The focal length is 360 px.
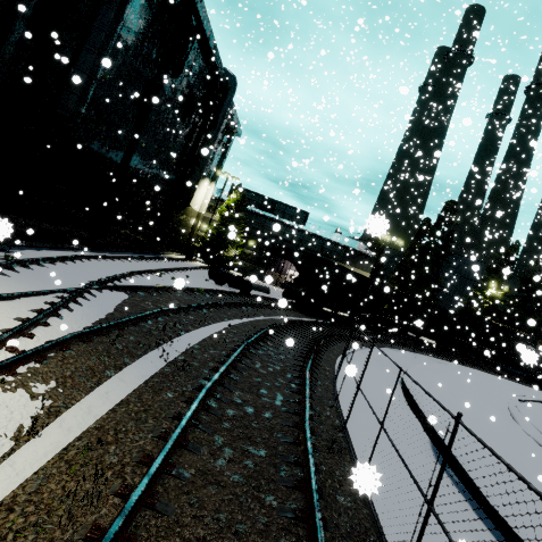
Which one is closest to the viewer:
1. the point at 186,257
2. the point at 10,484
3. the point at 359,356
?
the point at 10,484

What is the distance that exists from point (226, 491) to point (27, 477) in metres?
2.23

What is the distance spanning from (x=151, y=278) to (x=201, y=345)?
8.72m

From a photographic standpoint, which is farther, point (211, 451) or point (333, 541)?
point (211, 451)

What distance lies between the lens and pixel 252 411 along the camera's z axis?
25.0ft

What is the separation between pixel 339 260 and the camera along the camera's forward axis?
44.4 metres

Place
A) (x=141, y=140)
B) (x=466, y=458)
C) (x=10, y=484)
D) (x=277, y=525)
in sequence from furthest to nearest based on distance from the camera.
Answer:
1. (x=141, y=140)
2. (x=466, y=458)
3. (x=277, y=525)
4. (x=10, y=484)

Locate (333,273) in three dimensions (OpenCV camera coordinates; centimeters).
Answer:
(495, 10, 2798)

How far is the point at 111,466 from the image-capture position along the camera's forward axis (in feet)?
15.8

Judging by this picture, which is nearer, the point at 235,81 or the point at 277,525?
the point at 277,525

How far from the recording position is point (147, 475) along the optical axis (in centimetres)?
446

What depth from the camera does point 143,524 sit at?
161 inches

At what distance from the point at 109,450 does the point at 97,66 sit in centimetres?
1321

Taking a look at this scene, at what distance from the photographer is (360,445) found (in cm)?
817

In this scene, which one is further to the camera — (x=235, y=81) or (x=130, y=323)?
(x=235, y=81)

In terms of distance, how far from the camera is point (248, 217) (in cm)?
4473

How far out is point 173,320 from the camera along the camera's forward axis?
484 inches

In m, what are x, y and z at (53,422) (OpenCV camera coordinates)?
(-2.94, 2.04, 5.50)

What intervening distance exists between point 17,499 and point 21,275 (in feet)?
27.4

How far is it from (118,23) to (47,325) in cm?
1145

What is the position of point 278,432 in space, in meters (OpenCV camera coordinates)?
(0.19, 2.99, 7.13)

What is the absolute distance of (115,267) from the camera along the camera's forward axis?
58.2ft

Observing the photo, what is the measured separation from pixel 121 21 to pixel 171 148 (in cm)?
1411
